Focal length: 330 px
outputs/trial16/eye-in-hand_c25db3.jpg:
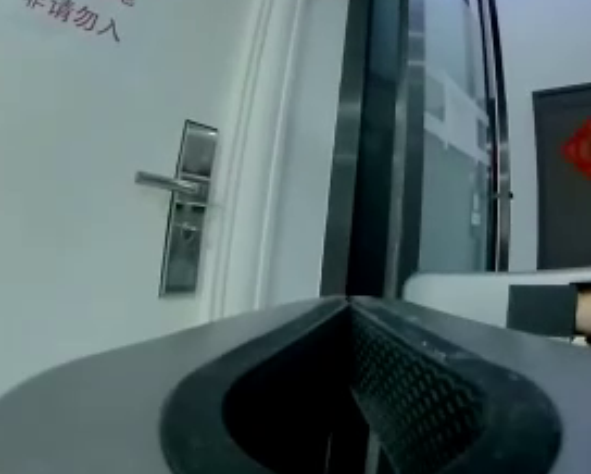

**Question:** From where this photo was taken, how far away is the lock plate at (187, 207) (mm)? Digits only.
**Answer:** 618

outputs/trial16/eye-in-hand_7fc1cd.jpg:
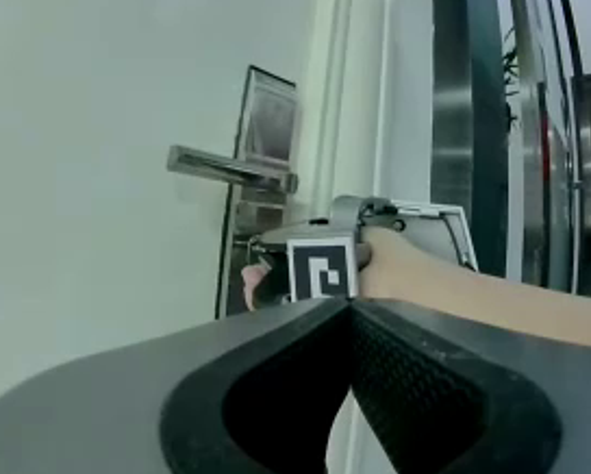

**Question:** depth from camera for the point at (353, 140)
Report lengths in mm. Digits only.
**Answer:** 398

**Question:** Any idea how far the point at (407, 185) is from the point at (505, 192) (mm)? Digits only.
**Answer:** 299

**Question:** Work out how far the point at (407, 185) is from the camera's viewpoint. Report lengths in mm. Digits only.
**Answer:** 501

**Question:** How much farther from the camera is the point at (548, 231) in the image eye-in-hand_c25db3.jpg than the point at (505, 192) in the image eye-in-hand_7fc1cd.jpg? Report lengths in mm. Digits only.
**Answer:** 1873

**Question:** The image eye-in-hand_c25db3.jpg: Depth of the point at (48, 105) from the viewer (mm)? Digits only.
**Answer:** 434

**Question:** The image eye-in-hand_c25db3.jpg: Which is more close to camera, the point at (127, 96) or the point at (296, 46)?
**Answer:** point at (127, 96)

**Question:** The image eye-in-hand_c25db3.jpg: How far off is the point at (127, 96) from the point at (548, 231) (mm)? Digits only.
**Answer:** 3249

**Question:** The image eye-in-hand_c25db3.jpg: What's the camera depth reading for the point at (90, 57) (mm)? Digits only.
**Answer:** 456

